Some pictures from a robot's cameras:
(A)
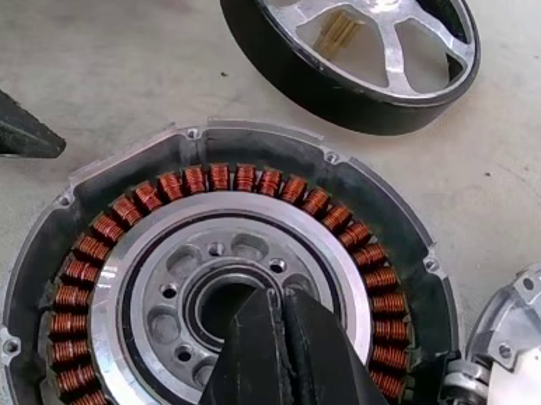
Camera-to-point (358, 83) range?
14.7 cm
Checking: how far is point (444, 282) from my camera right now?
11.8 cm
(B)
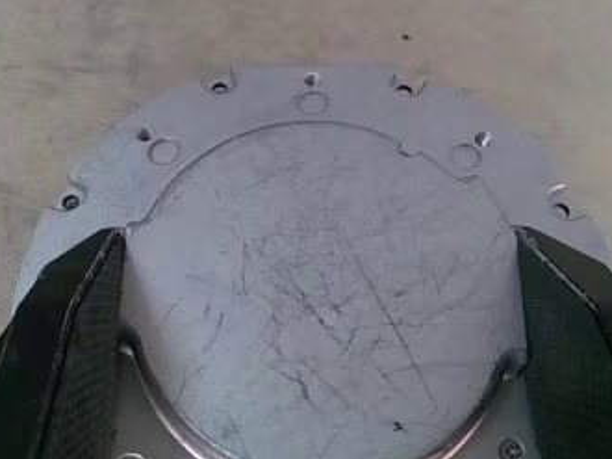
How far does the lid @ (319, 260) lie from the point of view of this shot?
10.4 cm
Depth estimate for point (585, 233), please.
11.2 cm
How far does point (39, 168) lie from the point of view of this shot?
14.3 cm
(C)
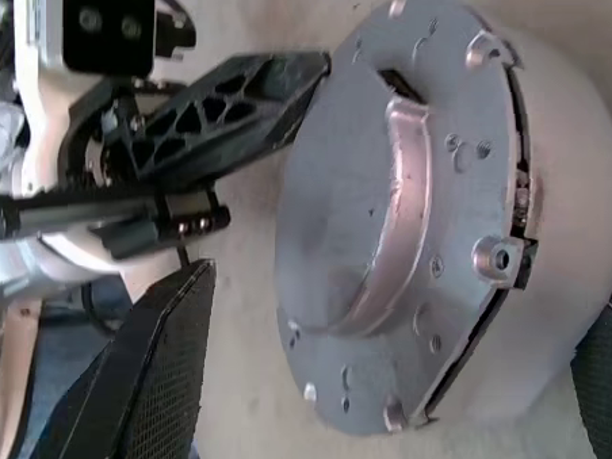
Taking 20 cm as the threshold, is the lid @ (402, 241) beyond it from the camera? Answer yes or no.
no
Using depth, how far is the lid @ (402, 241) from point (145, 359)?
4.3 cm
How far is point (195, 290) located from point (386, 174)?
3.9 cm
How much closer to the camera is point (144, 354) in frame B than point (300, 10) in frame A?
5.2 cm
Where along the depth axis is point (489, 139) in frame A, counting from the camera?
17.7 cm
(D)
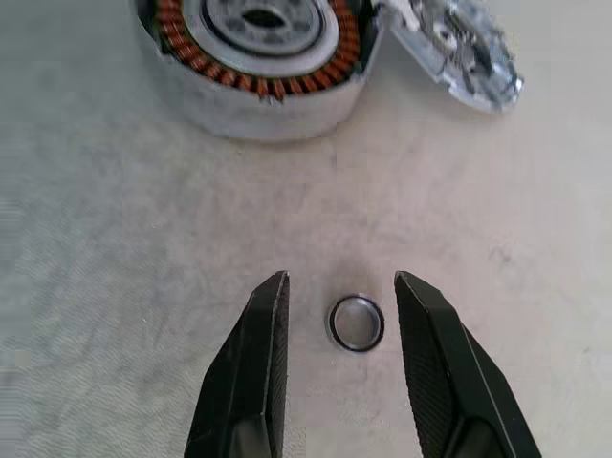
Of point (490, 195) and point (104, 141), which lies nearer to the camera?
point (104, 141)
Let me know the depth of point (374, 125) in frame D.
16.3 cm
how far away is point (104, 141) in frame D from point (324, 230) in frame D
8.2 cm
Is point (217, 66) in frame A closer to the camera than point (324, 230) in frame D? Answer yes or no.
no
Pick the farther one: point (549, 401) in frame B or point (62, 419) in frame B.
point (549, 401) in frame B
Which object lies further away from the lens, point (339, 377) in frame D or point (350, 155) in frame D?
point (350, 155) in frame D
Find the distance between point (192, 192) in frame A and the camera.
12.5 cm
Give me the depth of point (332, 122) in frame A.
15.8 cm
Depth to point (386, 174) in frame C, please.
9.1 cm
